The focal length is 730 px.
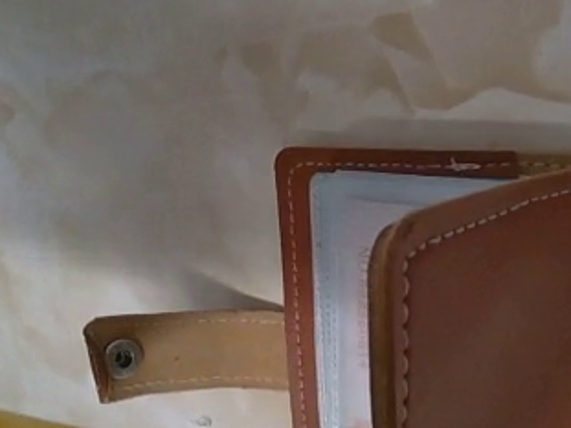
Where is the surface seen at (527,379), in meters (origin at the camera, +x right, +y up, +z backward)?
(0.040, -0.028, -0.115)

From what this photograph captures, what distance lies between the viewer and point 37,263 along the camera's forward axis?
0.236m

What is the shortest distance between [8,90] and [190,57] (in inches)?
2.78

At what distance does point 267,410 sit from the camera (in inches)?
7.63

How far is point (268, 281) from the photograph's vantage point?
7.30 inches

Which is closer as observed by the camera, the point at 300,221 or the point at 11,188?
the point at 300,221

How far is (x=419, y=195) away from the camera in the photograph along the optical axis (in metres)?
0.149

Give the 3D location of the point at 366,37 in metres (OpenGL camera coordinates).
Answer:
(0.018, 0.038, -0.158)

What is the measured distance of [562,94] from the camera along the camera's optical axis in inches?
5.33

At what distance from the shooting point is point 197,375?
188 millimetres

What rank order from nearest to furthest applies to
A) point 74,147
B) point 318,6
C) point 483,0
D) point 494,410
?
point 494,410 < point 483,0 < point 318,6 < point 74,147

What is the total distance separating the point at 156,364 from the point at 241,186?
0.049 meters

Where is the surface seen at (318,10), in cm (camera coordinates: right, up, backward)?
(0.8, 4.5, -16.3)

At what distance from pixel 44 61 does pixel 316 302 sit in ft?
0.353

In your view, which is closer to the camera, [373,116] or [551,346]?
[551,346]

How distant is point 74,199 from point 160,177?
1.38 inches

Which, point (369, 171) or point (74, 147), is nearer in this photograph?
point (369, 171)

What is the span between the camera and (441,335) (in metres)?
0.102

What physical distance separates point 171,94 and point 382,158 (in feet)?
0.205

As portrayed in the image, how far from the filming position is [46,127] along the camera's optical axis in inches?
8.73

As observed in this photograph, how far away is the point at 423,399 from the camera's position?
0.101 m

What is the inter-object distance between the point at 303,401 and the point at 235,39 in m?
0.089

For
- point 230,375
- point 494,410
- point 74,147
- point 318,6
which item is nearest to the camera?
point 494,410
